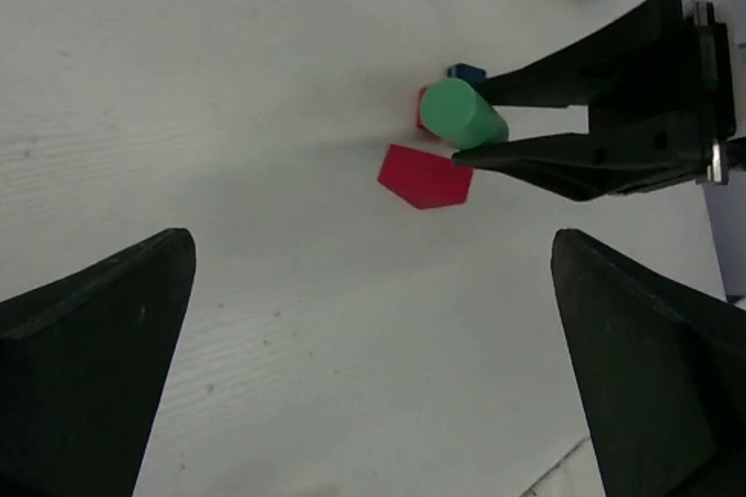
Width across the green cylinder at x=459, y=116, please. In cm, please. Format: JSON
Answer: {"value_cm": 2.7}
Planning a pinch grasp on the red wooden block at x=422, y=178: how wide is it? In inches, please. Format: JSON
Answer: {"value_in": 1.4}
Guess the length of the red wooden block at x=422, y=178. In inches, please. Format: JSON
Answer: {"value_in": 2.4}
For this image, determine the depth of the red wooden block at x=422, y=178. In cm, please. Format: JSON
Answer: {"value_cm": 39.2}
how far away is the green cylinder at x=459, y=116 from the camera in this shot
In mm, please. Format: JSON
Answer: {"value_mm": 284}
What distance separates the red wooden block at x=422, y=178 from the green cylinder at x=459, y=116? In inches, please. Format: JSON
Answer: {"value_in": 4.4}
